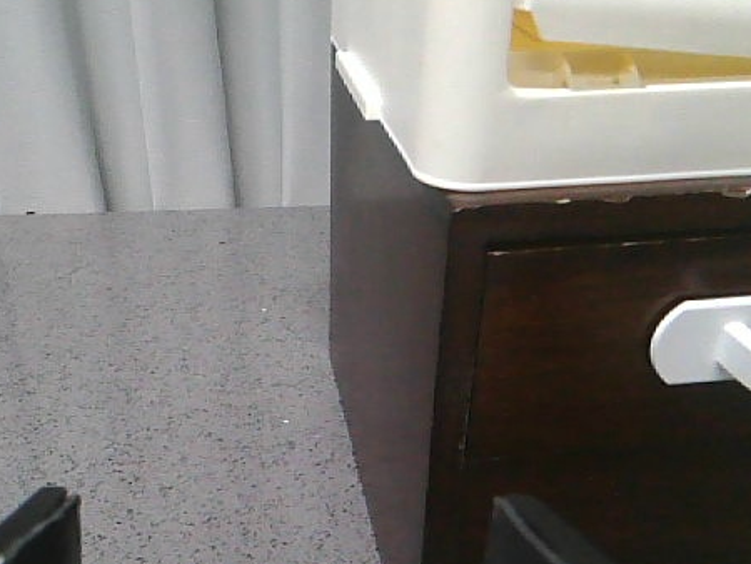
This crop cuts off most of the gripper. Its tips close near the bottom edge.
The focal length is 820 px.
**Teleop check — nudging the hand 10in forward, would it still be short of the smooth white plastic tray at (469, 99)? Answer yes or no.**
no

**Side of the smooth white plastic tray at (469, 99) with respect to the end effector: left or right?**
right

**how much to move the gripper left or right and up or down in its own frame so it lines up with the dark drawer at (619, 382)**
right by 11.0cm, down by 4.2cm

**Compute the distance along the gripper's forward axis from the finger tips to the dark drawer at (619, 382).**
~14.3cm

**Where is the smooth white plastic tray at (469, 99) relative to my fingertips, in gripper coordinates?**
right by 5.3cm, up by 4.8cm, forward by 13.9cm

